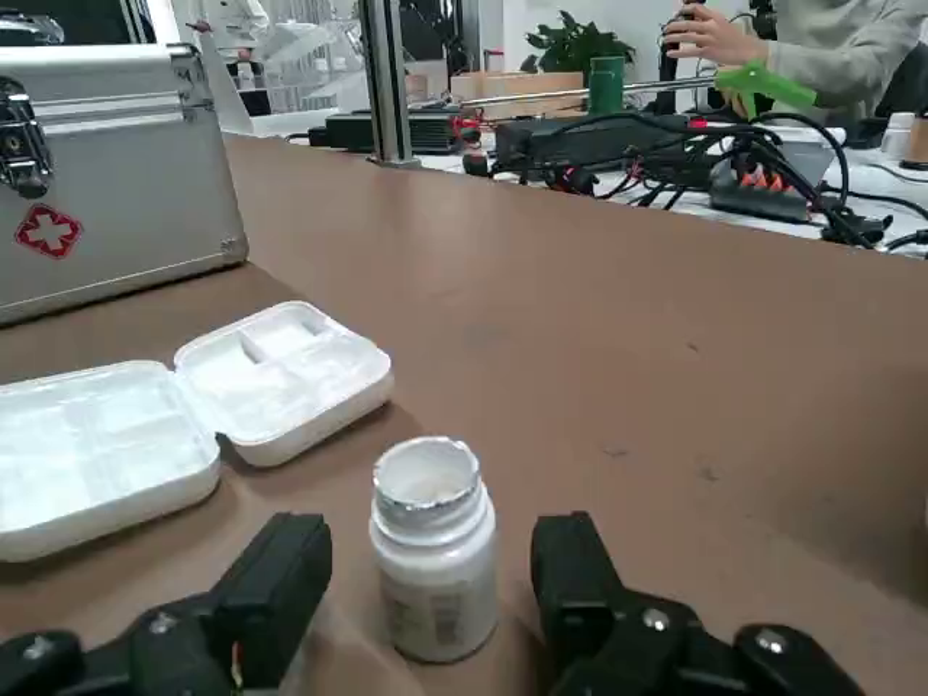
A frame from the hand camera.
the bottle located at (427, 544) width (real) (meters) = 0.03
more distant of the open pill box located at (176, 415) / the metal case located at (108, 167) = metal case
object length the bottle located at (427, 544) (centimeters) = 6
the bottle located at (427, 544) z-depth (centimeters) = 13
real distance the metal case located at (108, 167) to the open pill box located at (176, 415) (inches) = 9
